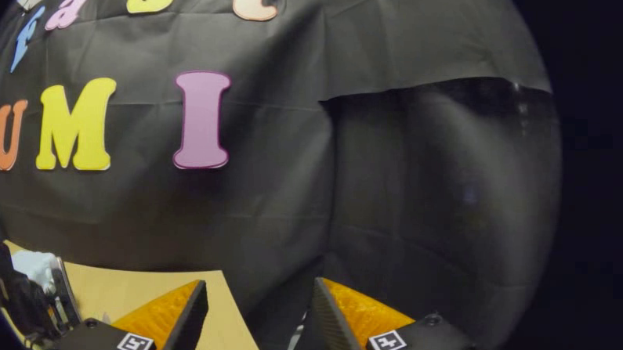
Looking through the camera, the surface at <368, 268> is about 726mm away.
The camera is separated from the surface at <182, 255> by 695mm.
Straight-line distance, the surface at <253, 251> to the surface at <368, 268>: 380mm.
From the camera's viewpoint, the farther of the surface at <272, 222> and the surface at <215, 149> is the surface at <272, 222>.
The segment joining the surface at <182, 255> and the surface at <95, 62> has a length of 765mm.
The surface at <253, 251> lies at roughly 805mm from the camera.
The surface at <203, 133> lies at roughly 687mm from the camera.
The z-distance from the camera to the surface at <95, 62> is 502mm.
